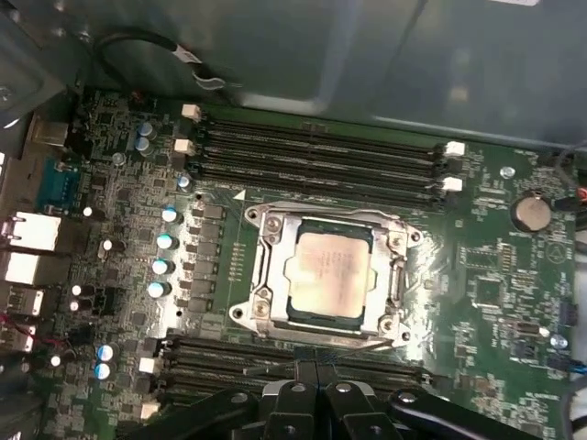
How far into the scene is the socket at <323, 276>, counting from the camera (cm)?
19.9 cm
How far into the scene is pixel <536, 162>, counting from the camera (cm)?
22.0 cm
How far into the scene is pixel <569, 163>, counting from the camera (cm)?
21.7 cm
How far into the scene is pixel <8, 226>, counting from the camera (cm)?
17.6 cm
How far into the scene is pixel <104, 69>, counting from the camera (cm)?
17.8 cm
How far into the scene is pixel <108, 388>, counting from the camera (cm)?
19.5 cm
